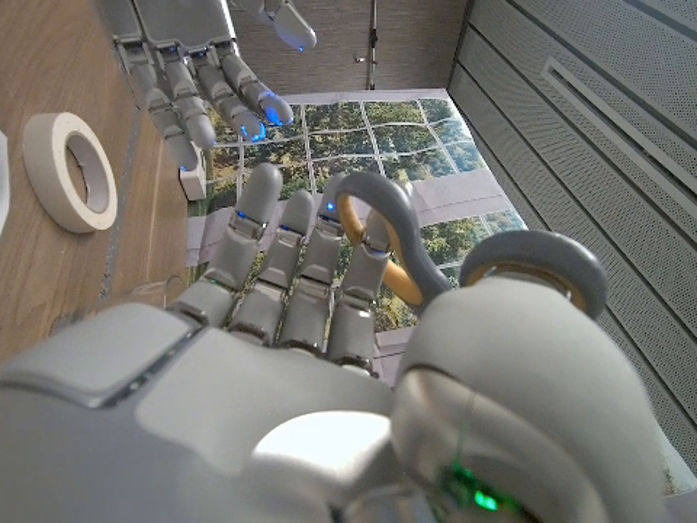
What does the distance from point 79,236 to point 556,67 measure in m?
1.846

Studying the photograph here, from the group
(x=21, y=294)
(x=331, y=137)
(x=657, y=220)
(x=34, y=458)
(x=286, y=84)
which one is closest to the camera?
(x=34, y=458)

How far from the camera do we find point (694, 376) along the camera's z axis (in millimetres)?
1104

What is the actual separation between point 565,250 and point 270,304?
93mm

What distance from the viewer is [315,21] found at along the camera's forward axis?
178.4 centimetres

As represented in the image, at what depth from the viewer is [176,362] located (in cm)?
6.3

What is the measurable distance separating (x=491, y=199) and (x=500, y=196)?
0.026m

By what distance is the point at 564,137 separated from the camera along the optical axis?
4.881 feet

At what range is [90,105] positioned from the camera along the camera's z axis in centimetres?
43.9

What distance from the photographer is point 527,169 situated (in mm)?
1706

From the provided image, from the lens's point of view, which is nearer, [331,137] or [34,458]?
[34,458]

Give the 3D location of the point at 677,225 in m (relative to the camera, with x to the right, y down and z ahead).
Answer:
(1.124, -0.110, 1.109)

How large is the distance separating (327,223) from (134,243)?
483 mm

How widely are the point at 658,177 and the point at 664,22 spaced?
1.517ft

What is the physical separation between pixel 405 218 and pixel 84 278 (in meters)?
0.397

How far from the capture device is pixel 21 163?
295mm

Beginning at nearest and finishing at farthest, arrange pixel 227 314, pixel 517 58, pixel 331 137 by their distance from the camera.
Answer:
pixel 227 314
pixel 331 137
pixel 517 58

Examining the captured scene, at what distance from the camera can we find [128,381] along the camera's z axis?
0.185 ft

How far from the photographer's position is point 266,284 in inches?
4.87

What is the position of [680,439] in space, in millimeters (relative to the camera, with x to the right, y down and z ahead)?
(1215, 603, 1165)

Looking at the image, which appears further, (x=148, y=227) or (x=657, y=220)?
(x=657, y=220)

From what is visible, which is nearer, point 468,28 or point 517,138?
point 517,138

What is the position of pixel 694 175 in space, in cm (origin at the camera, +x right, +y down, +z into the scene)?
(111.4, -25.5, 104.9)
